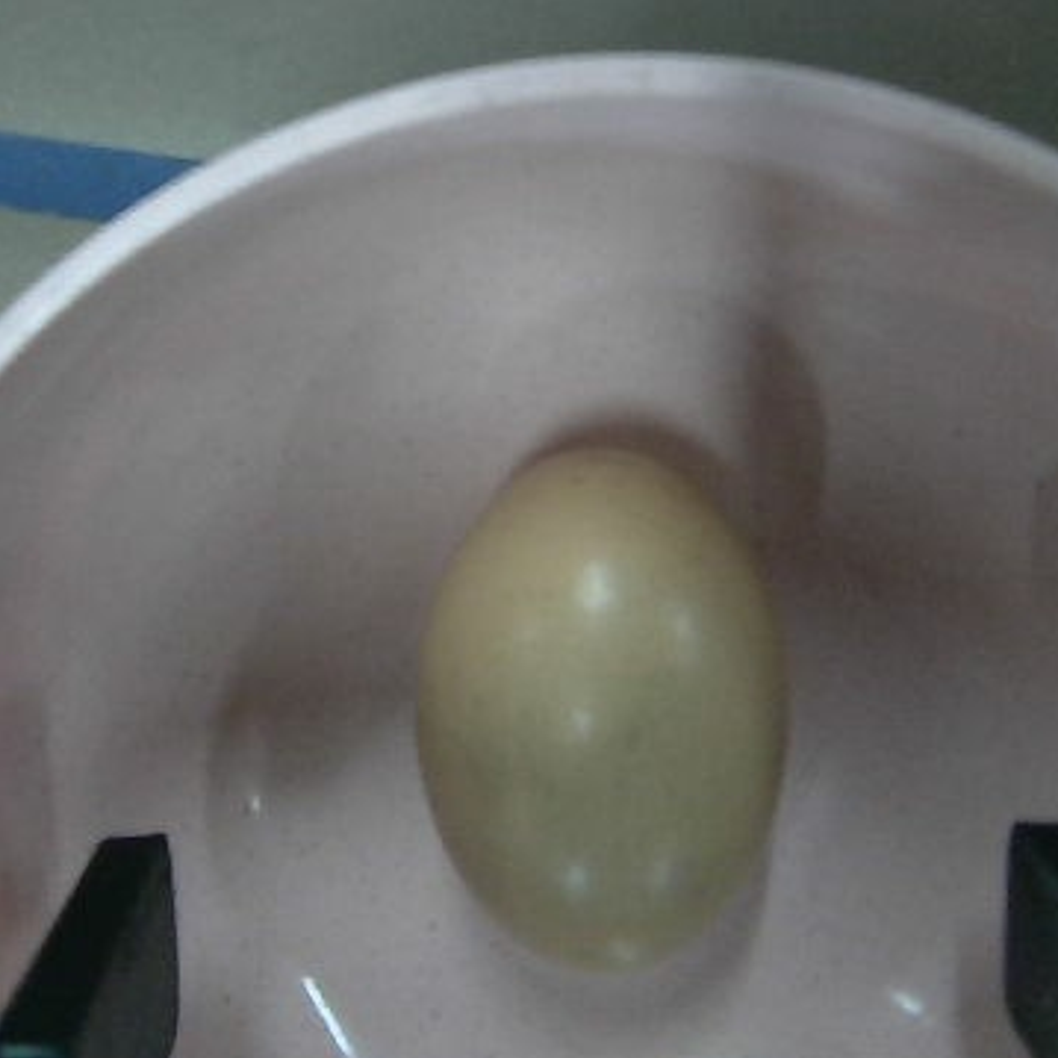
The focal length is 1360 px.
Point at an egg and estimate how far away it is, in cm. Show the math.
Position in the image: (599, 652)
Edge pixels: (601, 449), (601, 968)
Apparent size = 968 - 449 = 519 px
Real size ~ 5.8 cm
Distance = focal length * real size / apparent size = 1360 * 5.8 / 519 = 15.2 cm
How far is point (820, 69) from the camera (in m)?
0.175
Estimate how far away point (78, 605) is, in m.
0.150
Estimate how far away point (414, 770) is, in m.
0.177
